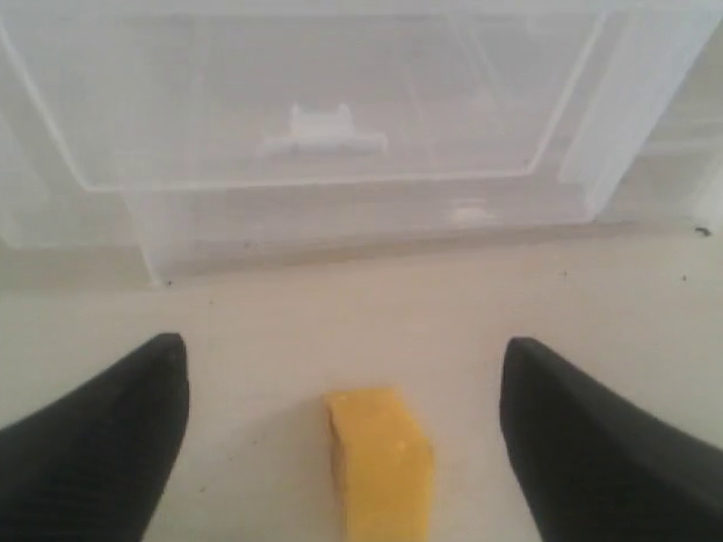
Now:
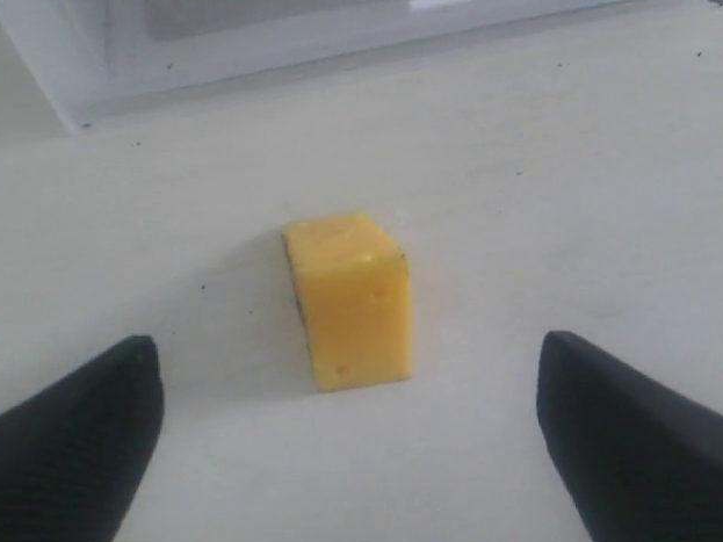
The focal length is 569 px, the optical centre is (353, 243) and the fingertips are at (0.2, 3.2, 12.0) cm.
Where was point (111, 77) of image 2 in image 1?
[197, 246]
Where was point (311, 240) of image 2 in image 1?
[352, 417]
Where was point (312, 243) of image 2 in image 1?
[353, 420]
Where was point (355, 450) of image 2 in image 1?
out of view
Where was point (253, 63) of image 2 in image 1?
[311, 243]
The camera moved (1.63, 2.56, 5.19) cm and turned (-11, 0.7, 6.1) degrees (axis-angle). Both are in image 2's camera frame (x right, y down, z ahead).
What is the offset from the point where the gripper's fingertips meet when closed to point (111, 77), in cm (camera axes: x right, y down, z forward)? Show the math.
Same point in image 1: (197, 246)
Lens distortion: small
Without the rotation = (197, 246) rotated by (11, -0.7, -6.1) degrees = (182, 153)
Shift in y = 153 − 77 = 76 px
Pixels from centre = 153 − 243 = -90 px
Depth = (focal length × move down − pixels from centre × move ahead) ÷ shift = (569 × 2.56 − (-90) × 5.19) ÷ 76 = (1456.64 − (-467.1)) ÷ 76 = 1923.74 ÷ 76 = 25.3 cm
Right of the camera ≈ -10.7 cm
Down from the camera ≈ -7.3 cm
From the fingertips = (right, down, depth) − fingertips = (-10.7, -7.3, 25.3) − (0.2, 3.2, 12.0) = (-10.9, -10.5, 13.3) cm
Between the fingers? no
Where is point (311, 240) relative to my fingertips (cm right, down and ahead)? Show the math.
Same point in image 1: (352, 417)
Lens distortion: small
Without the rotation = (352, 417) rotated by (11, -0.7, -6.1) degrees = (357, 303)
Shift in y = 303 − 240 = 63 px
Pixels from centre = 303 − 243 = 60 px
Depth = (focal length × move down − pixels from centre × move ahead) ÷ shift = (569 × 2.56 − 60 × 5.19) ÷ 63 = (1456.64 − 311.4) ÷ 63 = 1145.24 ÷ 63 = 18.2 cm
Right of the camera = (x − centre x) × depth ÷ focal length = (311 − 353) × 18.2 ÷ 569 = -1.3 cm
Down from the camera = (y − centre y) × depth ÷ focal length = (240 − 243) × 18.2 ÷ 569 = -0.1 cm
From the fingertips = (right, down, depth) − fingertips = (-1.3, -0.1, 18.2) − (0.2, 3.2, 12.0) = (-1.5, -3.3, 6.2) cm
Between the fingers? no
